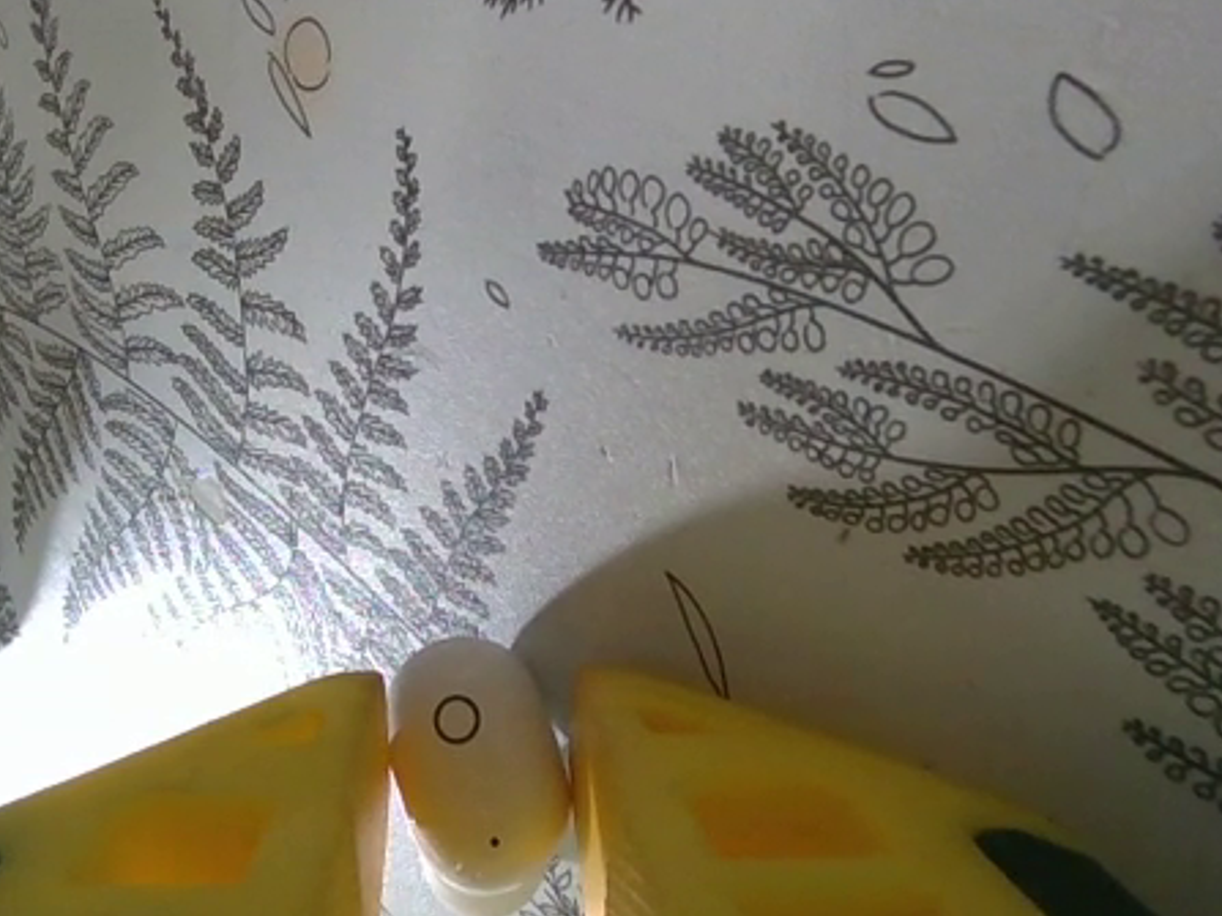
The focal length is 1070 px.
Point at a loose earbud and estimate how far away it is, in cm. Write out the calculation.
Location: (474, 766)
Opposite edges: (435, 644), (526, 902)
Size in the image = sqrt((526 - 435)^2 + (902 - 644)^2) = 274 px
Actual size: about 2.5 cm
Distance from the camera = focal length * actual size / size in the image = 1070 * 2.5 / 274 = 9.8 cm
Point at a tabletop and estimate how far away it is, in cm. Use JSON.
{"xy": [734, 69], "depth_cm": 7.9}
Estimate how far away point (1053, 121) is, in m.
0.07
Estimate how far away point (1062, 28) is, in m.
0.06
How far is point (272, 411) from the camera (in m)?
0.12
